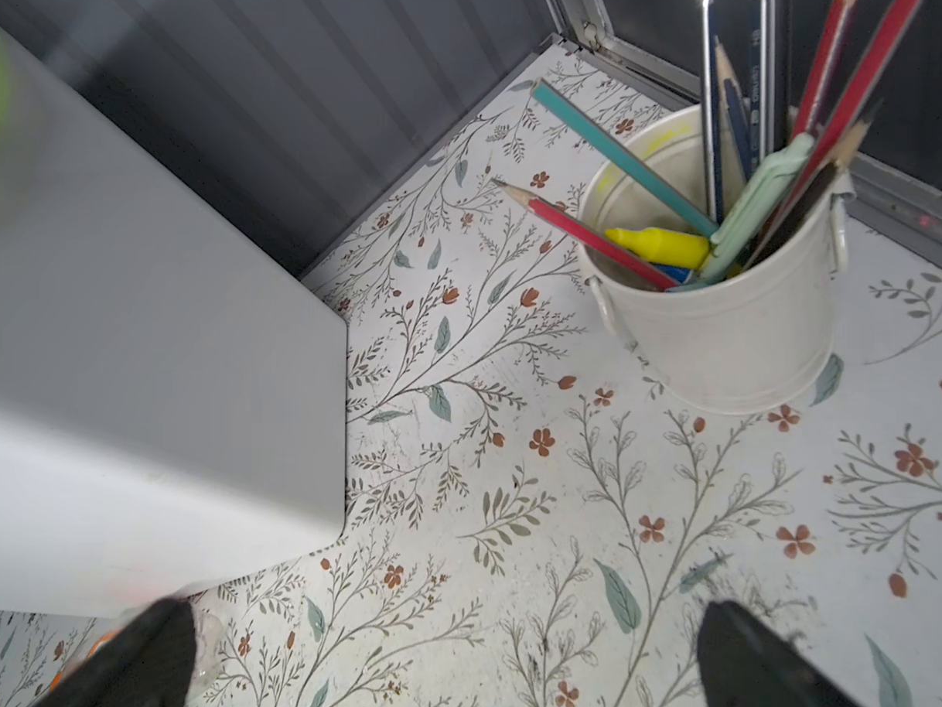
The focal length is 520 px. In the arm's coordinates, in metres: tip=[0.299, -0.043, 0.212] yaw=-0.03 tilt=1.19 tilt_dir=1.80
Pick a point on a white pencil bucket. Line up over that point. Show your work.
White pencil bucket: at (720, 312)
Spot straight below the gripper: (682, 695)
Offset right in the picture ~ 0.065 m
Offset up in the picture ~ 0.108 m
Picture right, in the arm's axes = (cos(yaw), sin(yaw)) = (cos(-0.03), sin(-0.03)) = (1.000, -0.030)
Picture up, in the arm's axes = (-sin(yaw), cos(yaw)) = (0.030, 1.000)
Move = offset right * picture right + offset up * picture up = 0.065 * (1.000, -0.030) + 0.108 * (0.030, 1.000) = (0.068, 0.106) m
Target = tip + move = (0.299, -0.043) + (0.068, 0.106) = (0.367, 0.063) m
Distance to move = sqrt(0.068**2 + 0.106**2) = 0.126 m
Lined up before the move (within 0.02 m)? 0.126 >= 0.02, so no
